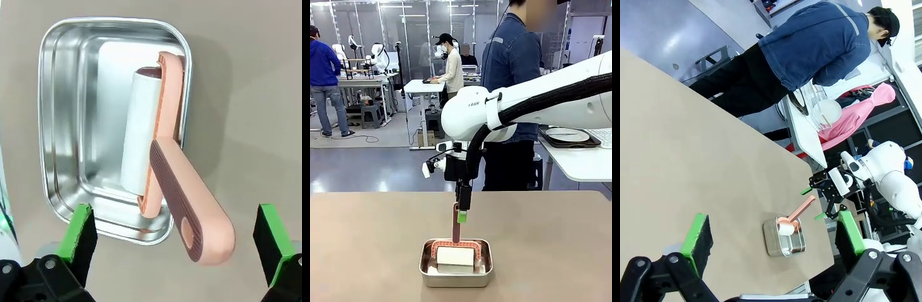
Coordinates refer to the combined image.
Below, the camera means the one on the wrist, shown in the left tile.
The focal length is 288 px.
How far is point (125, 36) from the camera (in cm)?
24.5
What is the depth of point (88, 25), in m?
0.209
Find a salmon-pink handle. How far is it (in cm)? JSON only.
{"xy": [189, 196], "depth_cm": 13.3}
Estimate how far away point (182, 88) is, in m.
0.204
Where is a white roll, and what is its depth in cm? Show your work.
Location: (139, 129)
Edge pixels: (131, 191), (149, 67)
Size in the image = √((149 − 131)² + (191 − 67)²) = 125 px
Physical size ≈ 10.4 cm
Depth = focal length × physical size ÷ size in the image = 288 × 10.4 ÷ 125 = 24.0 cm
